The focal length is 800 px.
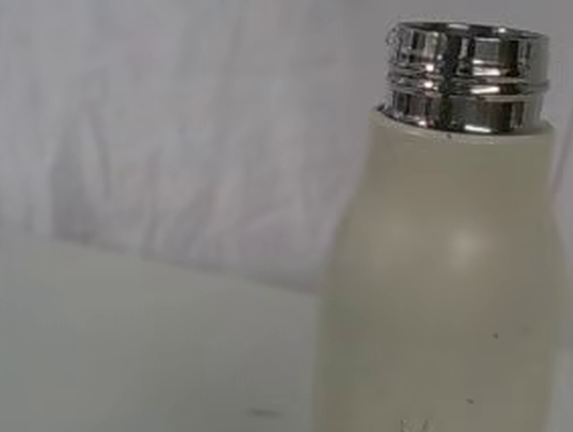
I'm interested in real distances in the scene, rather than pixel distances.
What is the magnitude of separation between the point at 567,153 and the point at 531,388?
0.377m

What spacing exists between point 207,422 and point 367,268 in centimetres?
28.8

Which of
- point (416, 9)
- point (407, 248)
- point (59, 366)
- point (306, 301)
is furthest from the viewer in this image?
point (306, 301)

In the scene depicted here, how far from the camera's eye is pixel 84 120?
713 millimetres

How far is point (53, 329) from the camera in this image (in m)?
0.563

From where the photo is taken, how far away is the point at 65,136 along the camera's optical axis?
726mm

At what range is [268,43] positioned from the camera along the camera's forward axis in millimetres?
619

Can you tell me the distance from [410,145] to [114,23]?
1.760 feet

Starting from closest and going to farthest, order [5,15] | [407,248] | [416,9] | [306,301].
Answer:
[407,248] → [416,9] → [306,301] → [5,15]

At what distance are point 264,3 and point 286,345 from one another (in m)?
0.259

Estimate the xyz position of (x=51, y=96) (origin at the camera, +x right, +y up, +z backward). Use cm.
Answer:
(-20.5, 10.5, -72.0)

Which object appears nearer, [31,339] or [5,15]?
[31,339]

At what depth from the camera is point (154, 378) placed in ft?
1.642

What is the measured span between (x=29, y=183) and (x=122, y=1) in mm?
200

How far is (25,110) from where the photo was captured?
73.6 cm

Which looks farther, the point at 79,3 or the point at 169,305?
the point at 79,3

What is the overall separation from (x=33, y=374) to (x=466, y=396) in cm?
37.6

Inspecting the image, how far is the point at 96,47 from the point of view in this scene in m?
0.688

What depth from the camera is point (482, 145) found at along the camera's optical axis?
0.591ft

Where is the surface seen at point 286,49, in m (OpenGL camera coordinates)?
(0.001, 0.127, -0.614)

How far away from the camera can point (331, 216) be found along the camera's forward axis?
0.636 meters

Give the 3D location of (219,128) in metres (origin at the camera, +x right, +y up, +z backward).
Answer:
(-0.053, 0.071, -0.657)

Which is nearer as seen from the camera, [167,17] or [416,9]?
[416,9]
